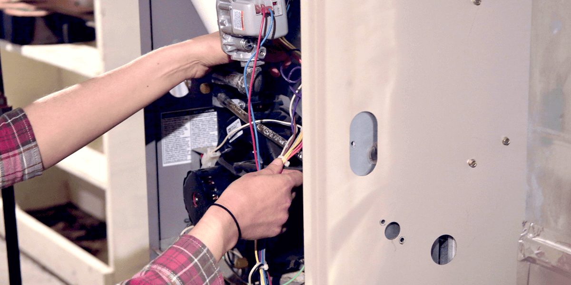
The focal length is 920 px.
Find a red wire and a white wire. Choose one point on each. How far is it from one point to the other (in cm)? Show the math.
Red wire: pixel (251, 87), depth ≈ 125.4 cm
White wire: pixel (247, 125), depth ≈ 144.2 cm
Difference in the image plane ≈ 5.1 cm
Depth difference = 144.2 - 125.4 = 18.8 cm
Total distance = √(difference in the image plane² + depth difference²) = √(5.1² + 18.8²) = 19.5 cm
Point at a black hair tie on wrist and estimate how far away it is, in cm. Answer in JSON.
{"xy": [232, 217], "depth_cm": 118.4}
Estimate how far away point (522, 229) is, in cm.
125.9
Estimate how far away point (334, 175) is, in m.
1.113
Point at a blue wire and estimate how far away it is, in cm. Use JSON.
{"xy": [247, 88], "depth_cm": 131.1}
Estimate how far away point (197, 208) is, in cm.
146.4
